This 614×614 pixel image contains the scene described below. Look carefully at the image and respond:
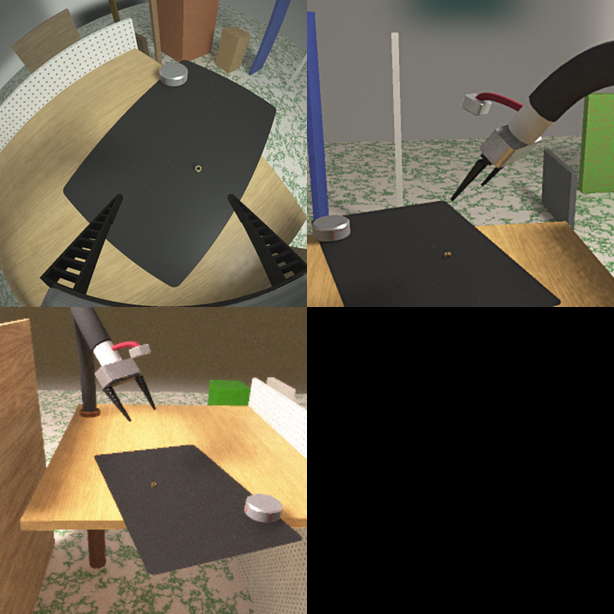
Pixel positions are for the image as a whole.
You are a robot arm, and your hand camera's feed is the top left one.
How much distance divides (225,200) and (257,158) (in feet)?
0.45

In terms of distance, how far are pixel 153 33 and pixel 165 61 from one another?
1.625 feet

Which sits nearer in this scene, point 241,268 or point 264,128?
point 241,268

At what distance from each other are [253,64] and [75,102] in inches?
74.20

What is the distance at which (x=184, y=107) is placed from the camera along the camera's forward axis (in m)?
0.40

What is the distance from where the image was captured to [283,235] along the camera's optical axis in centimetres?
24.2

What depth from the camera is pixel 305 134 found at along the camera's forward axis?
1137mm

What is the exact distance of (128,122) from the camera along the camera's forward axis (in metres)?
0.40

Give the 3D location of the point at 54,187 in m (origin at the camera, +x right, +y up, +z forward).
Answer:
(-0.275, -0.093, 0.359)

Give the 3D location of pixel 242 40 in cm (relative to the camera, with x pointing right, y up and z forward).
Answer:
(88.4, 116.9, 110.3)

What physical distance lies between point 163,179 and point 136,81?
318 millimetres

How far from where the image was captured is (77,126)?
41.9 cm

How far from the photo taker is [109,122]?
40.8 cm

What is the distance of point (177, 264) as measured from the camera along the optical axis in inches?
10.36

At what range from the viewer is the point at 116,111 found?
419 mm

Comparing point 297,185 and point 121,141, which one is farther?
point 297,185
